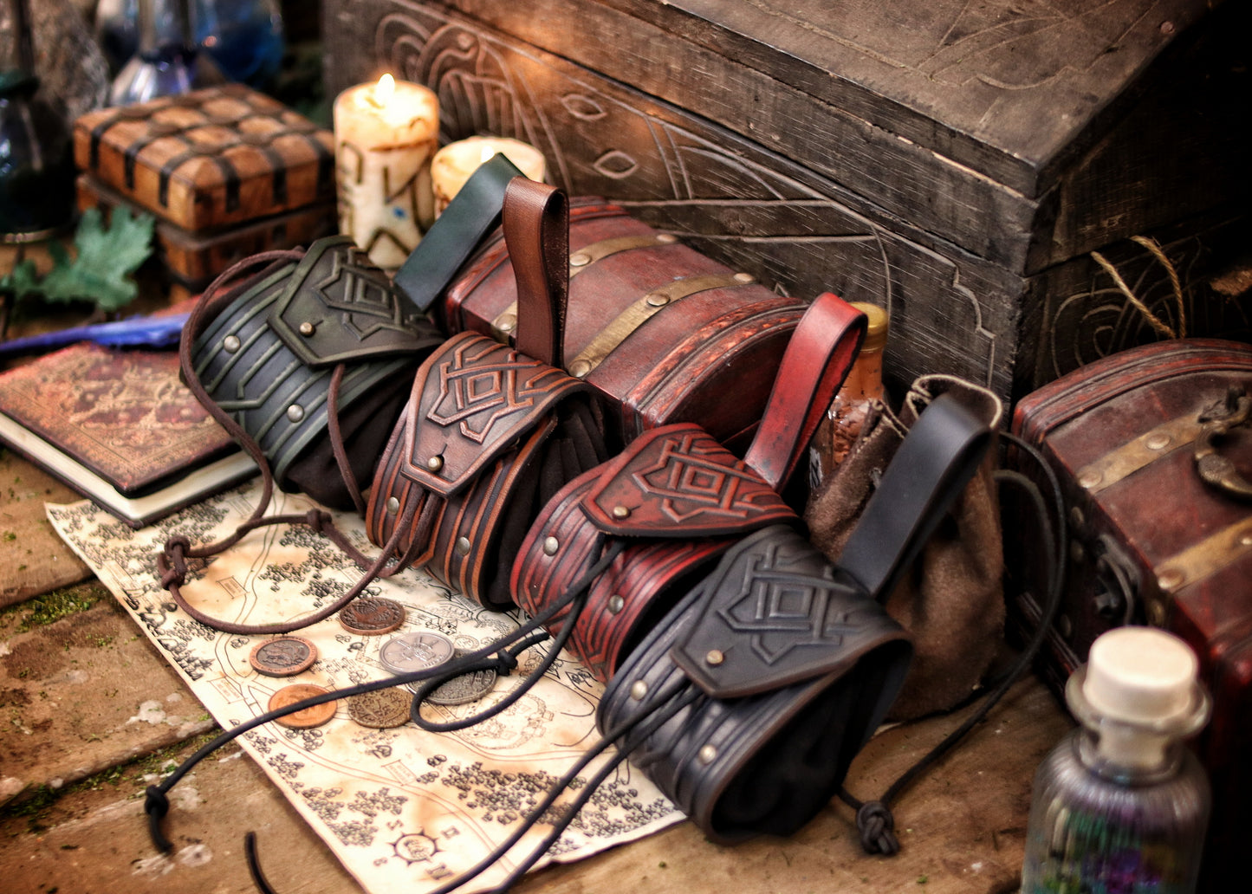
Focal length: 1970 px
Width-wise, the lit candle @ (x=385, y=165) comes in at 5.2 cm.
